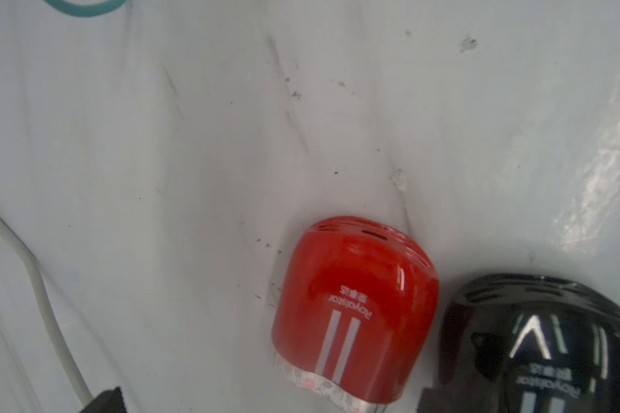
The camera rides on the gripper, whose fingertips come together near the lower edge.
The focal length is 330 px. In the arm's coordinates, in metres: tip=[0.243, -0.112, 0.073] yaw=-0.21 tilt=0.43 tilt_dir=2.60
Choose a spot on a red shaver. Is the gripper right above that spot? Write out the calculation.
Red shaver: at (357, 307)
Where the gripper would land: (308, 338)
Gap right in the picture ~ 0.017 m
Gap up in the picture ~ 0.015 m
Picture right, in the arm's axes = (cos(yaw), sin(yaw)) = (cos(-0.21), sin(-0.21)) = (0.978, -0.208)
Picture up, in the arm's axes = (-sin(yaw), cos(yaw)) = (0.208, 0.978)
Move = gap right * picture right + gap up * picture up = 0.017 * (0.978, -0.208) + 0.015 * (0.208, 0.978) = (0.020, 0.011) m
Goal = tip + move = (0.243, -0.112) + (0.020, 0.011) = (0.263, -0.101) m
Length of the move = sqrt(0.020**2 + 0.011**2) = 0.023 m
Lined up (within 0.02 m)? 0.023 >= 0.02, so no
